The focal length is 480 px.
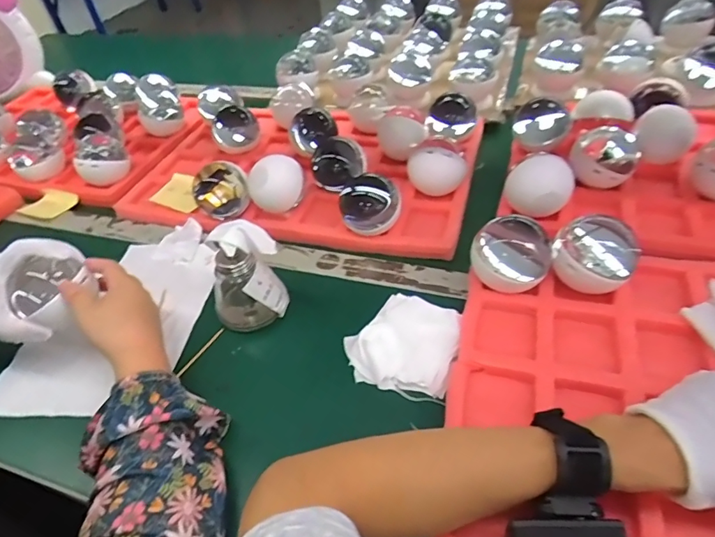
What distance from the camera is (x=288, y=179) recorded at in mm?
618

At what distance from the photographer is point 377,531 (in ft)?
1.009

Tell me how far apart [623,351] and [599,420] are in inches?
4.72

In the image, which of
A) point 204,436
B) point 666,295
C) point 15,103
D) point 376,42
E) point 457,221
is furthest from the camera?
point 15,103

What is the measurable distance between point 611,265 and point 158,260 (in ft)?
1.724

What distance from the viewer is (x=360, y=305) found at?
538mm

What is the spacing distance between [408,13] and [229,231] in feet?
2.652

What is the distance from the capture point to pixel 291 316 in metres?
0.535

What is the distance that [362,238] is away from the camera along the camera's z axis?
1.970 ft

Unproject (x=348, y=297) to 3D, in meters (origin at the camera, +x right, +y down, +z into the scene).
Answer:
(-0.011, 0.033, 0.547)

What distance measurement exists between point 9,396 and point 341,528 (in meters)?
0.408

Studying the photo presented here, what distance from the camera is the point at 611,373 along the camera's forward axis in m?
0.405

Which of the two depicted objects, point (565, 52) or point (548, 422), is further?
point (565, 52)

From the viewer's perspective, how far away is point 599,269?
1.425 feet

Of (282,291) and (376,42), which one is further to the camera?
(376,42)

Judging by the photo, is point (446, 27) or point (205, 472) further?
point (446, 27)

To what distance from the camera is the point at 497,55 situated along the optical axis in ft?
2.946

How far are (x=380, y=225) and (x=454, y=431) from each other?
0.293m

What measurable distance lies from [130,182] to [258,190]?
24.5 centimetres

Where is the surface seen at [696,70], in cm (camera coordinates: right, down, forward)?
(50.1, -29.3, 70.3)

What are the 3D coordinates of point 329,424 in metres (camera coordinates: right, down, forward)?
(-0.027, 0.146, 0.448)

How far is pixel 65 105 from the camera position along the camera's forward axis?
3.158 feet

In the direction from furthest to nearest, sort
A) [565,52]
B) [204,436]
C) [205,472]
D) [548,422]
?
1. [565,52]
2. [204,436]
3. [205,472]
4. [548,422]
